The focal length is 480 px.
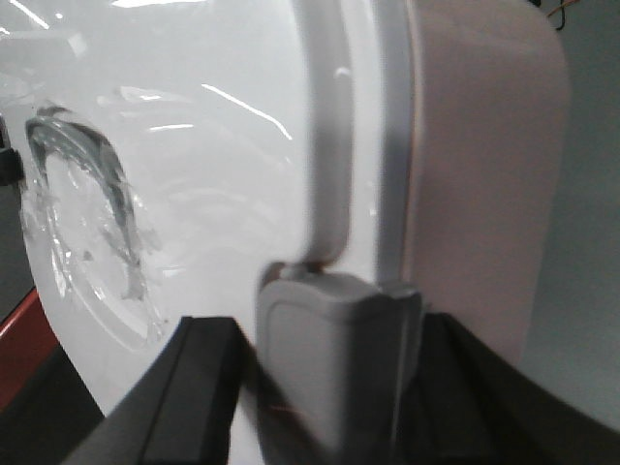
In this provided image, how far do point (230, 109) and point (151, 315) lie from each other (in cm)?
9.5

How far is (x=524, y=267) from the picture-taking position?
0.402 ft

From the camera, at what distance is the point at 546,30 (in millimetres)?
111

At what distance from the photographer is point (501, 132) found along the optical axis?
4.04 inches

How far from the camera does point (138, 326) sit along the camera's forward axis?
0.187 meters

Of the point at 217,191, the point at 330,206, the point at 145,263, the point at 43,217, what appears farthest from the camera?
the point at 43,217

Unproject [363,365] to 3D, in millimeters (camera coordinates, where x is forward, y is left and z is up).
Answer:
(87, -10, -27)

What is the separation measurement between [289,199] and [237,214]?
2.0 cm

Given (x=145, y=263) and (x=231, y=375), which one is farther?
(x=145, y=263)

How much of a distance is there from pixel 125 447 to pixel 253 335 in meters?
0.045

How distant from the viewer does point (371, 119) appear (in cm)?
8.8

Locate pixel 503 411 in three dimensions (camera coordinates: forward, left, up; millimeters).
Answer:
(75, -29, -30)

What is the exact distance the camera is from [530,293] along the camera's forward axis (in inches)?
5.04

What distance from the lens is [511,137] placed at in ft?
0.344

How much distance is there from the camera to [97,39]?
13.9 cm

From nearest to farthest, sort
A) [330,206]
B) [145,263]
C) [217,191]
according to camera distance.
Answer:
[330,206] < [217,191] < [145,263]

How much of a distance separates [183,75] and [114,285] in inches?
4.38

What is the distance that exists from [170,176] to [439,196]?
7.1cm

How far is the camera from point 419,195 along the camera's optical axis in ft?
0.306

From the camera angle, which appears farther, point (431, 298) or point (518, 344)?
point (518, 344)

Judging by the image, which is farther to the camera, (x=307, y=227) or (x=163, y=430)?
(x=307, y=227)

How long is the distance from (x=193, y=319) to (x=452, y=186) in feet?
0.203

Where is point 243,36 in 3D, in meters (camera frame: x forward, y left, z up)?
(0.098, 0.013, 0.036)
